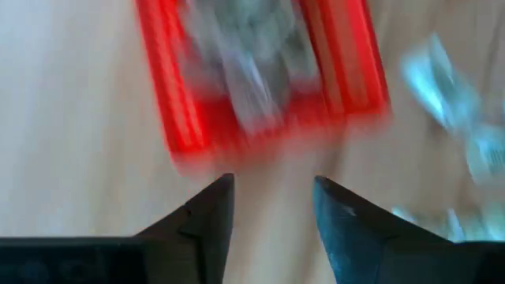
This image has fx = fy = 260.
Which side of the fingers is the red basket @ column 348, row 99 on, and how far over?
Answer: 4.4 centimetres right
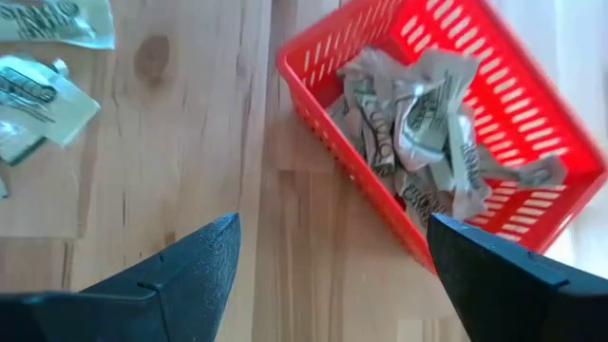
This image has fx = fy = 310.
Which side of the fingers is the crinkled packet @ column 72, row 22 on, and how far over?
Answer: 13.9 centimetres left
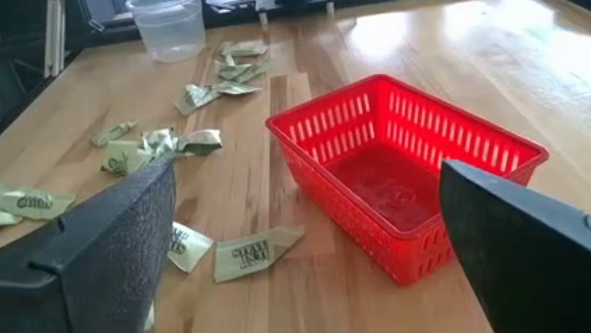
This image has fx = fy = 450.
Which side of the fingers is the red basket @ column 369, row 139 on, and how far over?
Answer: 7.4 centimetres right
